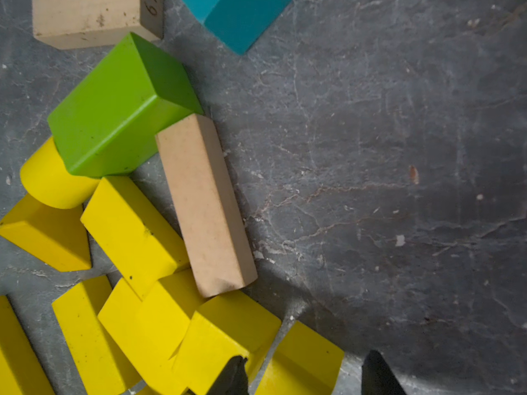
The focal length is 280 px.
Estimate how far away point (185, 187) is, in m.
0.129
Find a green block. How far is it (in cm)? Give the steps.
Pixel: (119, 109)
Edge pixels: (63, 161), (179, 62)
Size in pixels = sqrt((179 - 63)^2 + (161 - 62)^2) = 153 px
Physical size ≈ 6.8 cm
Distance = focal length * physical size / size in pixels = 280 * 6.8 / 153 = 12.4 cm
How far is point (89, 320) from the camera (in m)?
0.153
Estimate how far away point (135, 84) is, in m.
0.114
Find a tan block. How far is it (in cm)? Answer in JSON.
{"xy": [206, 206], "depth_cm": 12.6}
